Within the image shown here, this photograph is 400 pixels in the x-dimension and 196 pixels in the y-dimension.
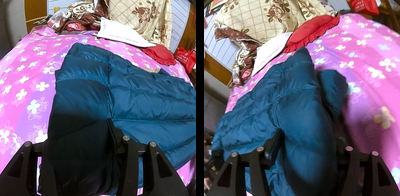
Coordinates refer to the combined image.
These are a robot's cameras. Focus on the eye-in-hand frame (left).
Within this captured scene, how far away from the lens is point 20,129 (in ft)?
0.50

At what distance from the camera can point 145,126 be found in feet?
0.51

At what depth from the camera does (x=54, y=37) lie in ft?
1.57

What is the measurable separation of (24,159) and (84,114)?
3.51 inches

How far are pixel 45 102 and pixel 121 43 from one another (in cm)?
57.5

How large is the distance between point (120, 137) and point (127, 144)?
1.1cm

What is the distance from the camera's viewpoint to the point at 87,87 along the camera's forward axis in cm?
14.5

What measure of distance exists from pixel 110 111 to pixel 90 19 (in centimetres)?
79.5

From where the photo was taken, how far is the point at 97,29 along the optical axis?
64.4 cm

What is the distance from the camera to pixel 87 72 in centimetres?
16.5

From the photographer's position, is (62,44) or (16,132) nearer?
(16,132)

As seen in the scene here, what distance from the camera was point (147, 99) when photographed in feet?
0.52

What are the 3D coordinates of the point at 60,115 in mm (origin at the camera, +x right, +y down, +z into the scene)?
(-46, 22, 107)

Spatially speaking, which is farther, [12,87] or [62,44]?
[62,44]

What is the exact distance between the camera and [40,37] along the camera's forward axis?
1.539 ft

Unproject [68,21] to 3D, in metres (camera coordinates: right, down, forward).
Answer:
(-0.225, -0.638, 0.543)

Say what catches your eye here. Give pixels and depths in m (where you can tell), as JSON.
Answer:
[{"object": "cream rose-print quilt", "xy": [143, 16]}, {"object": "red ruffled cushion", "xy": [160, 54], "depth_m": 0.490}, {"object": "white towel", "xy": [120, 37], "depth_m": 0.517}, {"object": "red bag", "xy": [187, 58]}]

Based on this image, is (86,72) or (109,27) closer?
(86,72)
